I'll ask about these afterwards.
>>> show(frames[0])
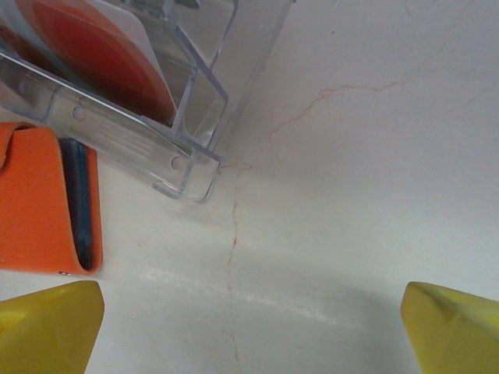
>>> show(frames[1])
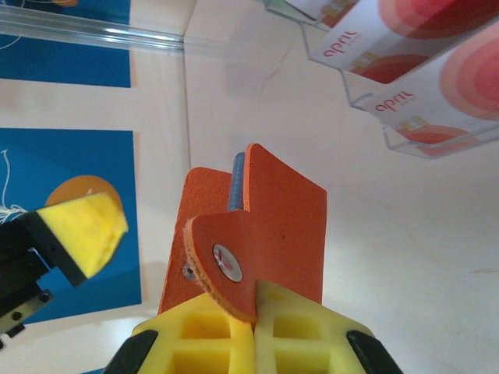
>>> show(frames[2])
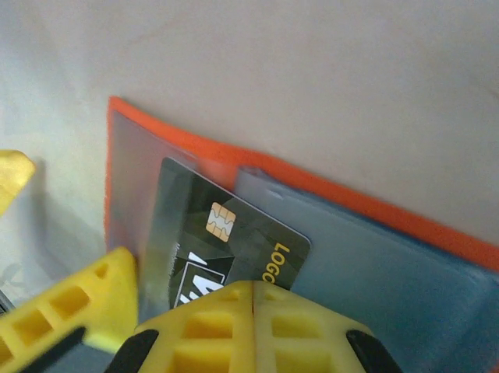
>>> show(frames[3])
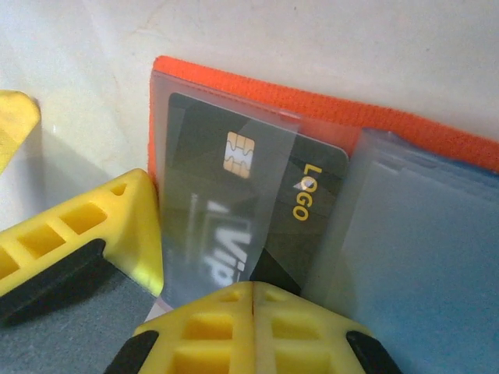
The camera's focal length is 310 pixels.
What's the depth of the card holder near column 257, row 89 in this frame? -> About 0.079 metres
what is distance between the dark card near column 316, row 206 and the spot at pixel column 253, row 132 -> About 0.025 metres
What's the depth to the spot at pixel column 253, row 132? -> About 0.081 metres
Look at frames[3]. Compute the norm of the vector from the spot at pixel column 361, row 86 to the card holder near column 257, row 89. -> About 0.026 metres
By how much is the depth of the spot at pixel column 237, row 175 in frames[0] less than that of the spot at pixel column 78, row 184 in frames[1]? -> 0.549 metres
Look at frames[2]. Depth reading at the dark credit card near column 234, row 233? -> About 0.097 metres
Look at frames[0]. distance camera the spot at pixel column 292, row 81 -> About 0.129 metres
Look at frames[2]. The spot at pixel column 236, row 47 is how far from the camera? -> About 0.087 metres
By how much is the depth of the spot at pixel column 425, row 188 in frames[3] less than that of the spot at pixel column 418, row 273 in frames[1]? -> 0.126 metres
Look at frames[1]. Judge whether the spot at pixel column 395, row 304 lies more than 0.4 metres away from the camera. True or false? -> False
